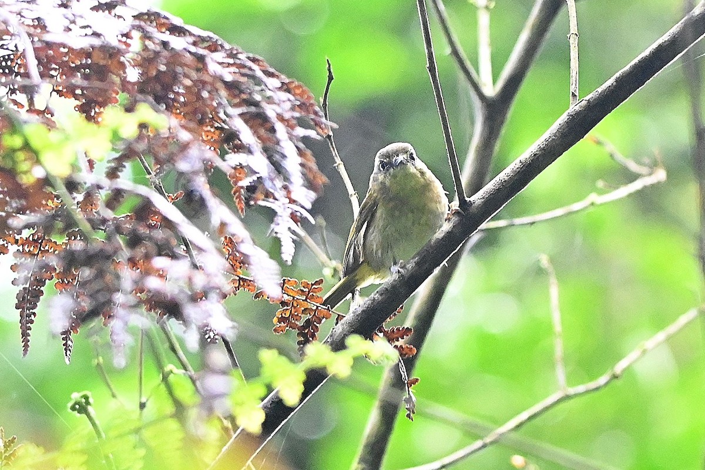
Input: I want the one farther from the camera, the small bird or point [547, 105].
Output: point [547, 105]
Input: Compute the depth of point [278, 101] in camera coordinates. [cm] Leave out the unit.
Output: 40.3
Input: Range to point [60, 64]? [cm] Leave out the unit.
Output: 38.3
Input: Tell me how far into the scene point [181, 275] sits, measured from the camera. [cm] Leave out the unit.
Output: 34.5
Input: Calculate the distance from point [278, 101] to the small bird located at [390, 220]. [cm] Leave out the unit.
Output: 23.2
